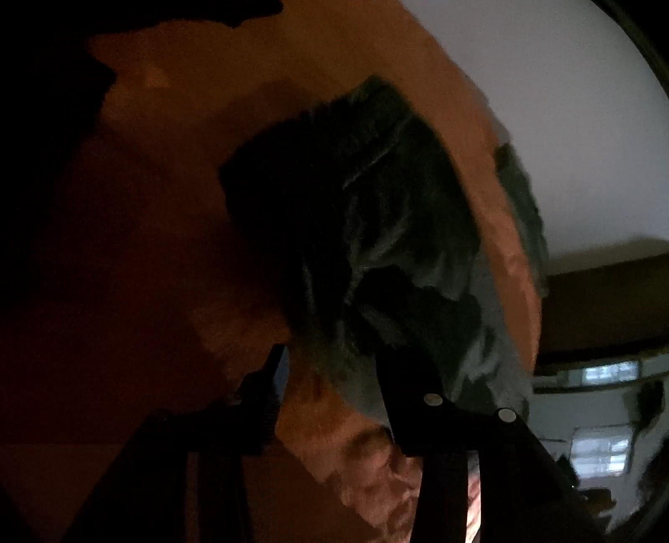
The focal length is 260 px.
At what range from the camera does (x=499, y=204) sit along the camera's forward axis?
18.33 inches

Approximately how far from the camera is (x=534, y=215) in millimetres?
644

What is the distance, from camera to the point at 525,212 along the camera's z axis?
0.61 meters

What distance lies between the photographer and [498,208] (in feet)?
1.48

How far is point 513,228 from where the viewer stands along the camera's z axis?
0.50 metres

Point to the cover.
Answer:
(167, 209)

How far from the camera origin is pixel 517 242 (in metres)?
0.51

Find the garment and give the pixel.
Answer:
(368, 217)

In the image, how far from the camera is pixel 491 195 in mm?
443
